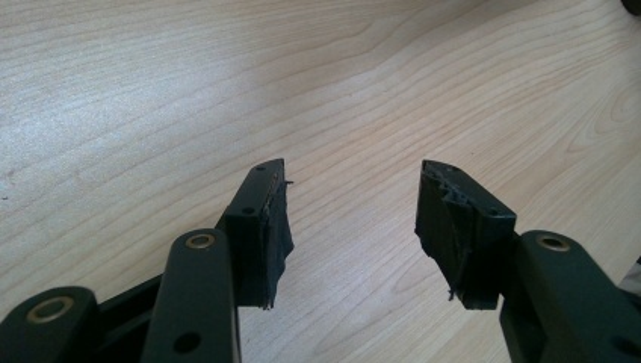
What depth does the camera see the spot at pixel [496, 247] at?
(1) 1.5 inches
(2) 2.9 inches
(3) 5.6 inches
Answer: (2) 2.9 inches
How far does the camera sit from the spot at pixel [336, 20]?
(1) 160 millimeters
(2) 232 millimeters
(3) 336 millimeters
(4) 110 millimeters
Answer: (1) 160 millimeters
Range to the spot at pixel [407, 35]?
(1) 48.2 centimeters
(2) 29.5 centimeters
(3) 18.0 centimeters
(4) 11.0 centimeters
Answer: (3) 18.0 centimeters
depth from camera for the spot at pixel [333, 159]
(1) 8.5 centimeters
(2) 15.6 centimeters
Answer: (2) 15.6 centimeters
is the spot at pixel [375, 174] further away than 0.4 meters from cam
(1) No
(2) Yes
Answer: (1) No
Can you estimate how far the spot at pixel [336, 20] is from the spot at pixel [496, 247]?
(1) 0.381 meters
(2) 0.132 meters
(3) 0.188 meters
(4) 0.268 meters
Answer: (2) 0.132 meters
